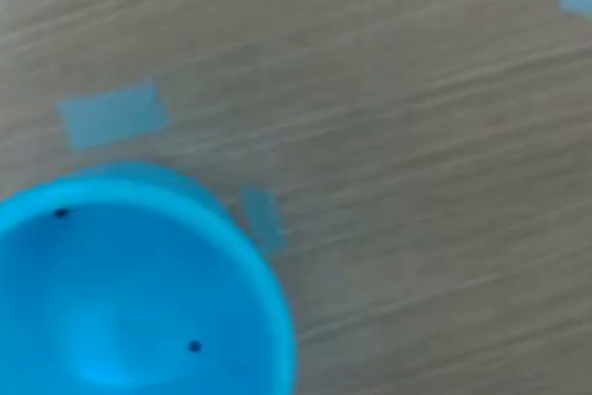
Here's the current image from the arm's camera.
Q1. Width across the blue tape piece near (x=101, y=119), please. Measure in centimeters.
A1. 1.6 cm.

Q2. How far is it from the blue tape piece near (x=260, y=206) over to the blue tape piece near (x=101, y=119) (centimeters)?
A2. 6.2 cm.

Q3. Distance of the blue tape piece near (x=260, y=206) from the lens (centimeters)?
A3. 27.2 cm.

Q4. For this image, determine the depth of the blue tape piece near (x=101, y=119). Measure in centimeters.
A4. 26.3 cm.

